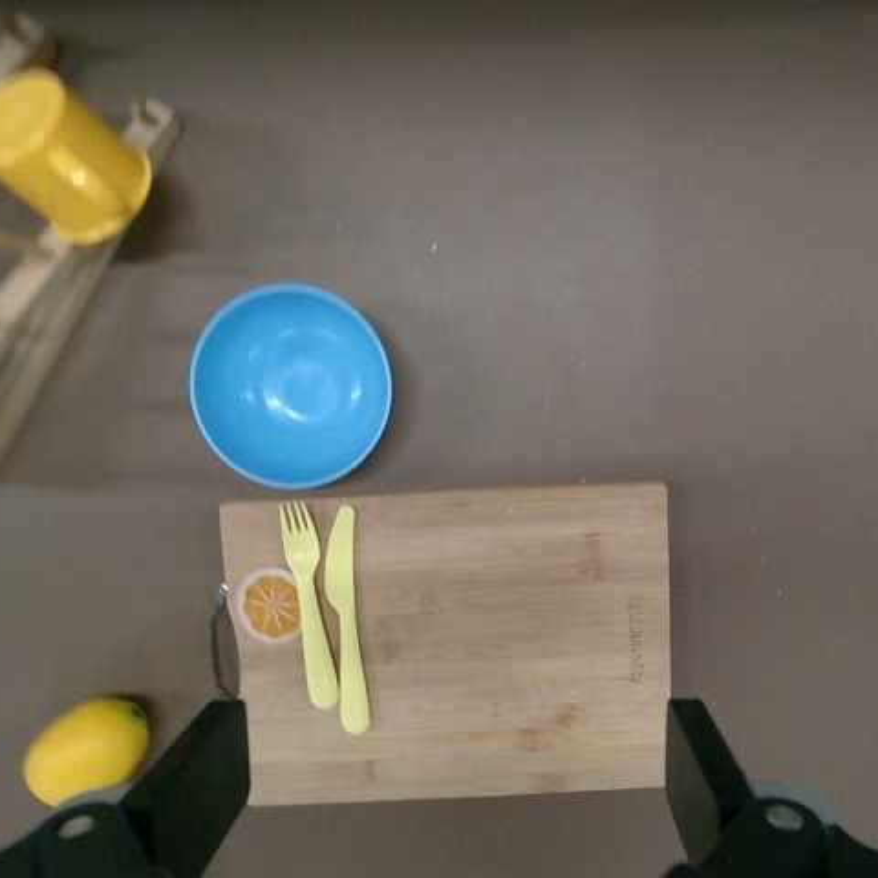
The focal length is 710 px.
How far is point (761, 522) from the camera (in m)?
0.54
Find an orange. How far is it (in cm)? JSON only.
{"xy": [267, 595], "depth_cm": 52.2}
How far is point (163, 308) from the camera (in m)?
0.52
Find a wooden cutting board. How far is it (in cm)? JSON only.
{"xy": [516, 604], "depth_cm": 52.8}
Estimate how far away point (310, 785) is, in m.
0.54
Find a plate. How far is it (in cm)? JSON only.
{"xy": [291, 374], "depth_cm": 51.0}
